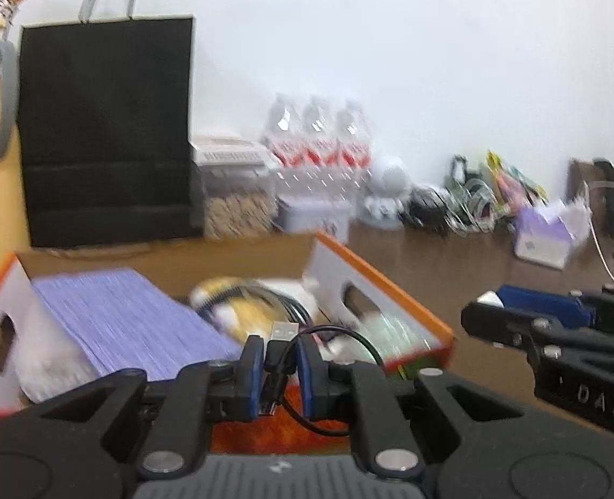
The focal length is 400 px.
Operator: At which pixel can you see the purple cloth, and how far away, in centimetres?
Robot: x=122, y=317, 25 centimeters
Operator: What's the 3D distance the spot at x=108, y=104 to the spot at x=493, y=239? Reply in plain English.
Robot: About 70 centimeters, straight-line.
